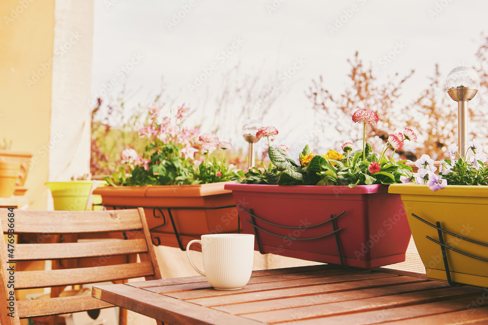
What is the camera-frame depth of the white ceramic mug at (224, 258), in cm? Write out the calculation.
Edges: (187, 258), (253, 258)
Actual size across the view ≈ 11.6 cm
Size in pixels = 253 - 187 = 66 px
Focal length ≈ 400 px
Depth = focal length * actual size / size in pixels = 400 * 11.6 / 66 = 70.3 cm
